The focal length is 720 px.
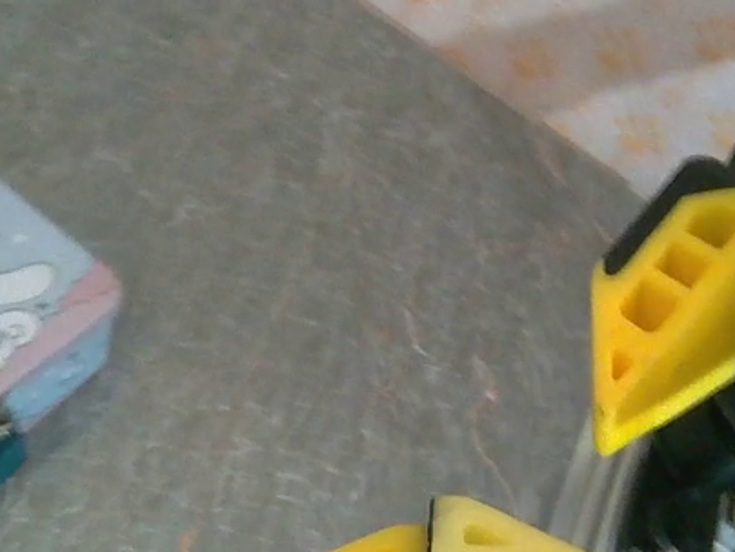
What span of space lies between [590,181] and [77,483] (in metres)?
0.546

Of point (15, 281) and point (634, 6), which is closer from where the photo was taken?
point (15, 281)

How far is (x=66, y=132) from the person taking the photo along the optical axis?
1.718 ft

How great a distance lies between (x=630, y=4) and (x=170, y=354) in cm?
52.7

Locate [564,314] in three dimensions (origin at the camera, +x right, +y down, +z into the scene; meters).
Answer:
(0.167, 0.032, 0.593)

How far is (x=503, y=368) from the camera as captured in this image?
0.536 m

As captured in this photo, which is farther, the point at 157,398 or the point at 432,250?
the point at 432,250

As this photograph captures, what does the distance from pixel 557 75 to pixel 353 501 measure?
1.665 feet

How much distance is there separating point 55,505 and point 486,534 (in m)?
0.357

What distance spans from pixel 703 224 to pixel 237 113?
489 mm

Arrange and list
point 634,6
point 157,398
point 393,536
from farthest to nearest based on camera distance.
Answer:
1. point 634,6
2. point 157,398
3. point 393,536

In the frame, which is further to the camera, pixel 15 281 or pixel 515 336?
pixel 515 336

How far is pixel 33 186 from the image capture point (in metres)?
0.487

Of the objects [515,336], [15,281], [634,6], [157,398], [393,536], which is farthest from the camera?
[634,6]

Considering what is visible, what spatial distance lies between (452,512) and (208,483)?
351mm

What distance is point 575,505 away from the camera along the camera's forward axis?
486 mm

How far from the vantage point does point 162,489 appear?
40.3 cm

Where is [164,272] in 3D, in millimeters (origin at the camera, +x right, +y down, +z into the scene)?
(-133, -2, 484)

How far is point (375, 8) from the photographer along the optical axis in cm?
80.0

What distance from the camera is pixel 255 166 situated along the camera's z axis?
56.8cm

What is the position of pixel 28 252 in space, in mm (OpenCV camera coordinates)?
(-171, -12, 374)

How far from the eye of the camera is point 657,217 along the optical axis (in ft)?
0.526

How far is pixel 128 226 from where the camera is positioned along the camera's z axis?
0.495m
